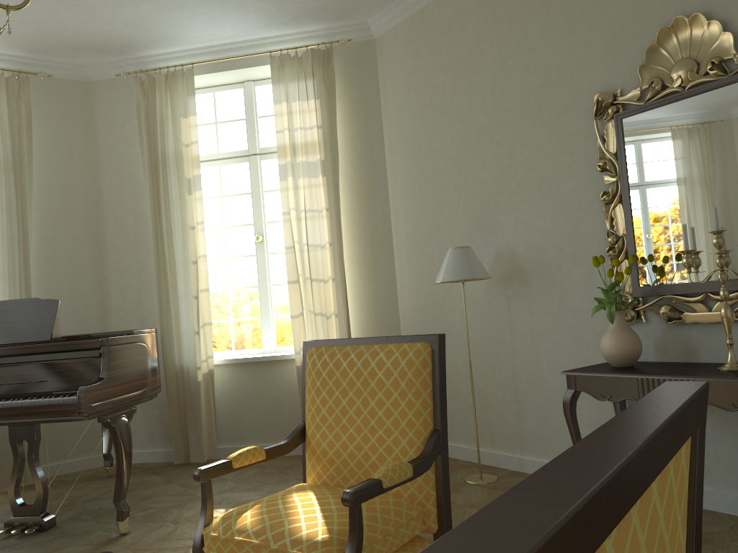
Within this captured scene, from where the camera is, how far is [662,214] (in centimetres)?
343

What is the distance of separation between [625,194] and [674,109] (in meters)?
0.50

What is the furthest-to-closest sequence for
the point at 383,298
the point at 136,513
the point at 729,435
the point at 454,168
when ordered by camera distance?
the point at 383,298 > the point at 454,168 > the point at 136,513 > the point at 729,435

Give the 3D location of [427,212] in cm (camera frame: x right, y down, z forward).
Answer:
(46, -51, 503)

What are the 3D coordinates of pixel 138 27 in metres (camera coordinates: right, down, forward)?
(-1.85, -2.00, 5.13)

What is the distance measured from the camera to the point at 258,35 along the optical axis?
547 centimetres

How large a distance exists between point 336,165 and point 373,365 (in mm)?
3234

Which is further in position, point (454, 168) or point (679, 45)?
point (454, 168)

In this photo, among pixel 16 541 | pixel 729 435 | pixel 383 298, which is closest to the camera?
pixel 729 435

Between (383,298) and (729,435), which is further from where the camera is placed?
(383,298)

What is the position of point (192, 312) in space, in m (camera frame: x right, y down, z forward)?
(-1.49, 0.30, 5.40)

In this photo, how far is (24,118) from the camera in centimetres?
539

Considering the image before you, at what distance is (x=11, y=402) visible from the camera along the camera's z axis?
354cm

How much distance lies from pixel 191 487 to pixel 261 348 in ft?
4.96

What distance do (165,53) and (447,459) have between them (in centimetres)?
480

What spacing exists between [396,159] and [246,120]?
5.19 ft

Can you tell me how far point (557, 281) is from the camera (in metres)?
4.06

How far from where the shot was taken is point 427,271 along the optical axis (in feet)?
16.6

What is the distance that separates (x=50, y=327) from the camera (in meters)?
3.82

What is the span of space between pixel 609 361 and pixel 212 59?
4242 mm

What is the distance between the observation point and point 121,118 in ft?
19.1

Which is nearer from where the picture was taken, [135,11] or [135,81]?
[135,11]

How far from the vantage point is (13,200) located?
5303 millimetres
